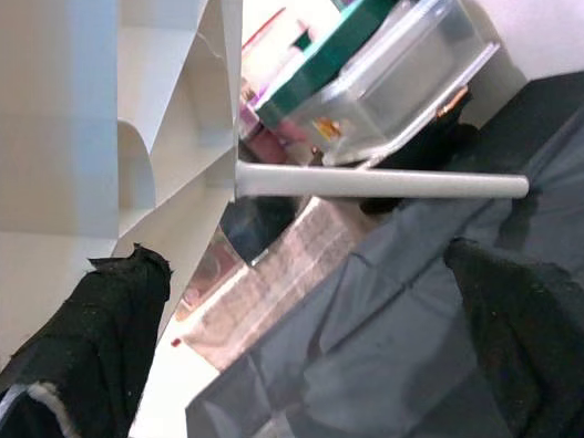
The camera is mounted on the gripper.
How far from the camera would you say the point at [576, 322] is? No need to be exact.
7 centimetres.
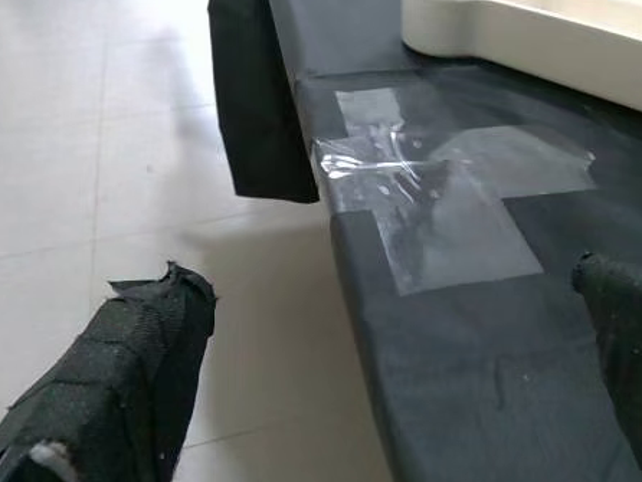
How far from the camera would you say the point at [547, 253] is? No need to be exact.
22 centimetres.
